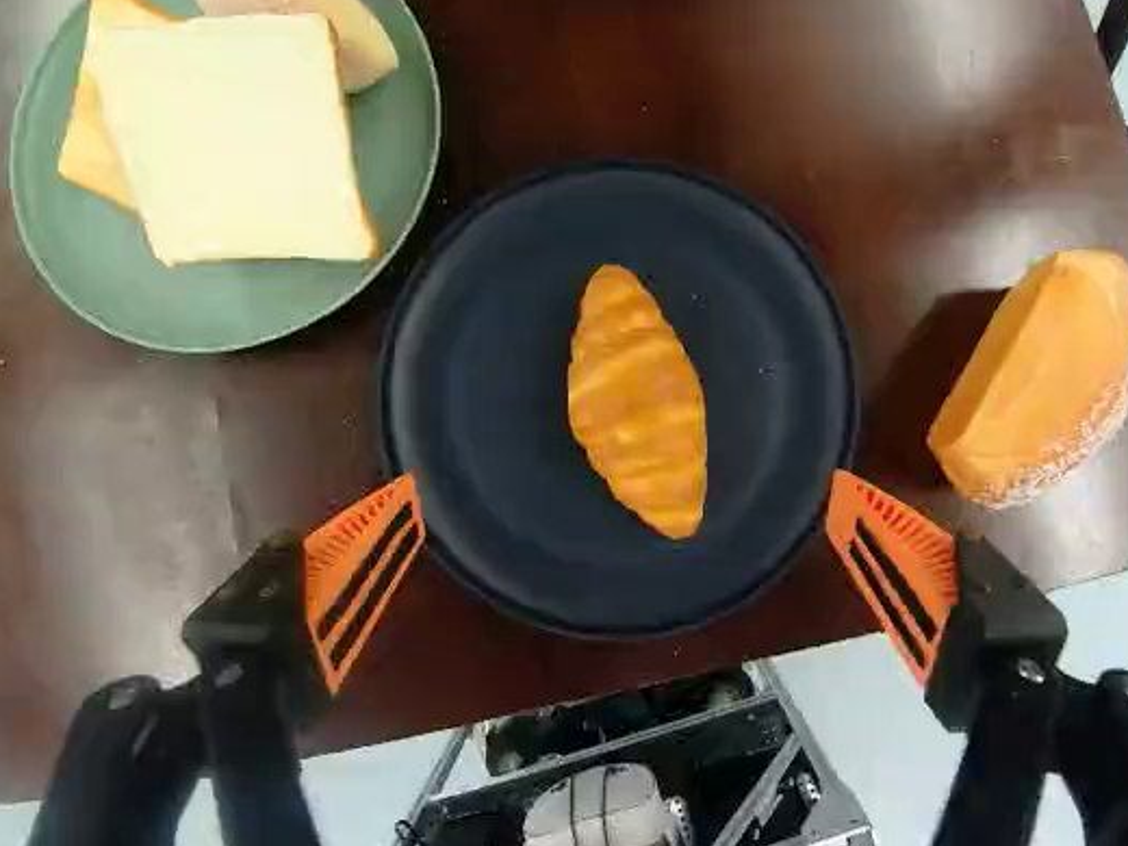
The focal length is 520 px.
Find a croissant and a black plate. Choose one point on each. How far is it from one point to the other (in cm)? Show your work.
Croissant: at (638, 400), depth ≈ 24.6 cm
Black plate: at (495, 536), depth ≈ 28.0 cm
Difference in the image plane ≈ 10.7 cm
Depth difference = 28.0 - 24.6 = 3.4 cm
Distance = sqrt(difference in the image plane^2 + depth difference^2) = sqrt(10.7^2 + 3.4^2) = 11.2 cm
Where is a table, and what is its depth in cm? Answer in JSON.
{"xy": [862, 37], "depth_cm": 30.8}
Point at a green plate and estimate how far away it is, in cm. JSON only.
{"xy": [213, 315], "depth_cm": 29.3}
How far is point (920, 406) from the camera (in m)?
0.29
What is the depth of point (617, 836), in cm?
56.3
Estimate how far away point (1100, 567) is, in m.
0.28
